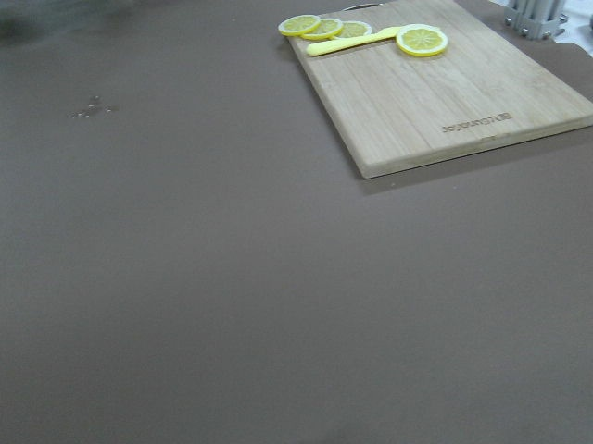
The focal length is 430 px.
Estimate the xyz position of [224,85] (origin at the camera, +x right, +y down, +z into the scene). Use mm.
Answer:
(-89, -166, 524)

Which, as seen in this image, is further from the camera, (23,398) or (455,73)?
(455,73)

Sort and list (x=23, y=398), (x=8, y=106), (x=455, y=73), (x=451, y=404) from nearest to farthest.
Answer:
(x=451, y=404)
(x=23, y=398)
(x=455, y=73)
(x=8, y=106)

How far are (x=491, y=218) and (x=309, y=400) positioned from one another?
0.675 feet

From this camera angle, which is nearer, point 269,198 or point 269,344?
point 269,344

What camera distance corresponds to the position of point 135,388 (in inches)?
10.83

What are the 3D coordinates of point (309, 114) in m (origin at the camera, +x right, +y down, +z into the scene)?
(0.012, -0.117, 0.470)

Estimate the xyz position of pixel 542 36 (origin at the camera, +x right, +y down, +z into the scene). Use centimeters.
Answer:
(29.9, -22.5, 52.1)

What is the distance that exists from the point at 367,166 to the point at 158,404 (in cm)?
24.9

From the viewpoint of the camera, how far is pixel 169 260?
0.34 metres

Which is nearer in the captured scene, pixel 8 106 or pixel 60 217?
pixel 60 217

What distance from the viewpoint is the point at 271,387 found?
269mm

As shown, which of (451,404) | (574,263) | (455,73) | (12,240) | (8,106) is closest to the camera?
(451,404)

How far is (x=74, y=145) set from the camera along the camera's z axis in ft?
1.51

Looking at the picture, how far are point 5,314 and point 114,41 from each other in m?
0.47

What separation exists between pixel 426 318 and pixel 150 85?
43.7 centimetres

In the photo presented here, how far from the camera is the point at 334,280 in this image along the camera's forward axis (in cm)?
31.9

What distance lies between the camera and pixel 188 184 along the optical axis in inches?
15.92

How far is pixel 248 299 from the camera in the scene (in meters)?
0.31

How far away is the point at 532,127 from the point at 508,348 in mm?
224

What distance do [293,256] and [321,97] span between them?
0.709 ft

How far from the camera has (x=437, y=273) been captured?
12.48 inches

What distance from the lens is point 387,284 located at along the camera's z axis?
313 mm
